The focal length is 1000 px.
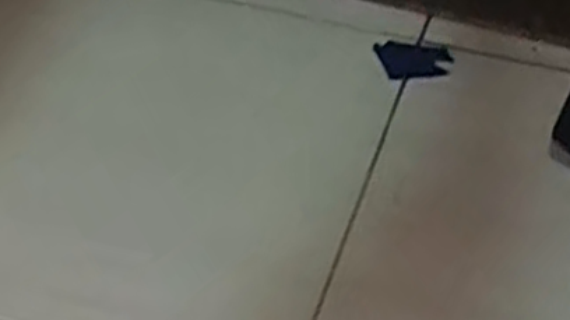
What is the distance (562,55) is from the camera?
892mm

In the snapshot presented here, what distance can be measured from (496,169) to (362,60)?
179 mm

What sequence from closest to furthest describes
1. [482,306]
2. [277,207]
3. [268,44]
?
1. [482,306]
2. [277,207]
3. [268,44]

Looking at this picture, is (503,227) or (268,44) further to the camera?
(268,44)

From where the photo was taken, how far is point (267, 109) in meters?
0.889

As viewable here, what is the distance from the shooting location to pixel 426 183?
2.555 feet

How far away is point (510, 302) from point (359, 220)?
0.447 feet

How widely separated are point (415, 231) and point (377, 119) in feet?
0.426

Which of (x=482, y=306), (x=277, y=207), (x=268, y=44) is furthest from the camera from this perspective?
(x=268, y=44)

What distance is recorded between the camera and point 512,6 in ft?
3.146

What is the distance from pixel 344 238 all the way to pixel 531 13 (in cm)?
32.4

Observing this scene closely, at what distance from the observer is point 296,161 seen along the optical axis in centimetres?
84.2

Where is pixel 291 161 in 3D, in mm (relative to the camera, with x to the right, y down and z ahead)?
(5, 1, 846)

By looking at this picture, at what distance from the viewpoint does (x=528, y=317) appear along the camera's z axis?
0.704 m

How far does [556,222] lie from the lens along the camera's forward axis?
0.746m

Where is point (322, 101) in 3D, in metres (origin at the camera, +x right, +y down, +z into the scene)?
(0.033, -0.051, 0.878)

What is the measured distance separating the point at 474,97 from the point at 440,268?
0.187m

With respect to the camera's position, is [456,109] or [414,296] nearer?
[414,296]

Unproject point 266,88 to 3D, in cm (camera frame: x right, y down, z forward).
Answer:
(-1.7, -6.4, 90.4)

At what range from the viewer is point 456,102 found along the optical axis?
849 mm

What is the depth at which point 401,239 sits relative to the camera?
2.477 ft

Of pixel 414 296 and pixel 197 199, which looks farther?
pixel 197 199

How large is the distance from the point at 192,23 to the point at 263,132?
160 mm
